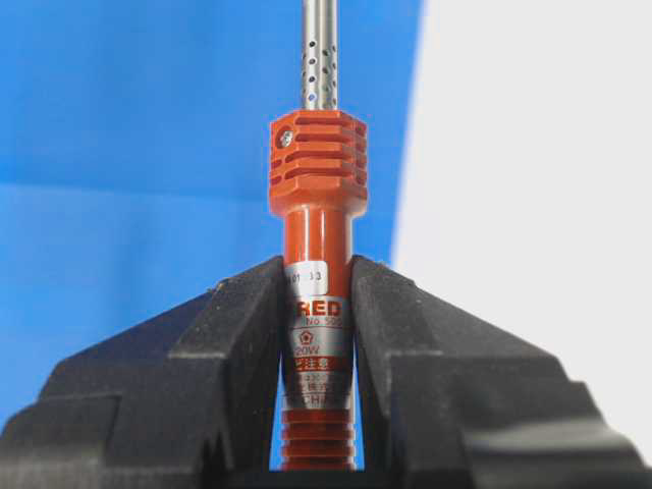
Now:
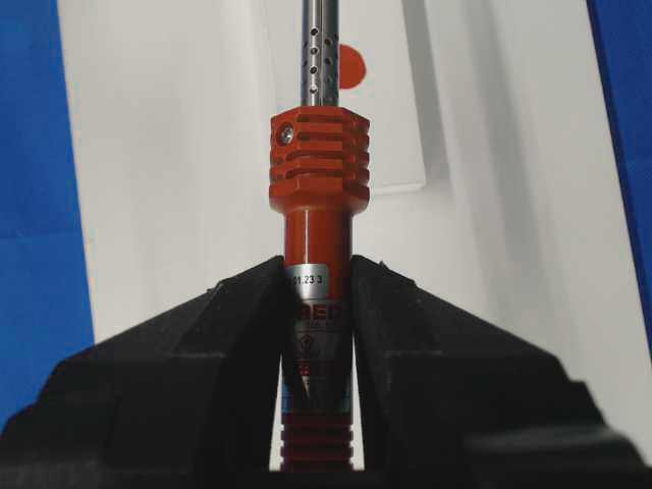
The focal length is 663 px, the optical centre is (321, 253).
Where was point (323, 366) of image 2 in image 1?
moved
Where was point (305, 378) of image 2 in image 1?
moved
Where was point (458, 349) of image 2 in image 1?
on the gripper
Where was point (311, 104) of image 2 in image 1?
moved
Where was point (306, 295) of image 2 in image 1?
moved
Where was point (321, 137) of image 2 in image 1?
moved
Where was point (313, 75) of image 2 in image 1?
moved
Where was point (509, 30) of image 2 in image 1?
out of view
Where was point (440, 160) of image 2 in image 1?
out of view
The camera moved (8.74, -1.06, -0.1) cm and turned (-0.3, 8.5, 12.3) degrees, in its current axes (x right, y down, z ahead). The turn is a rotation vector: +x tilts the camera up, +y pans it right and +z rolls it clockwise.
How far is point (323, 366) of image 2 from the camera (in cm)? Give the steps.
Match in image 1: it moved, so can't triangulate
Depth ~ 14.6 cm
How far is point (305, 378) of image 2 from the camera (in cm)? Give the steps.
Match in image 1: it moved, so can't triangulate
Depth ~ 14.6 cm
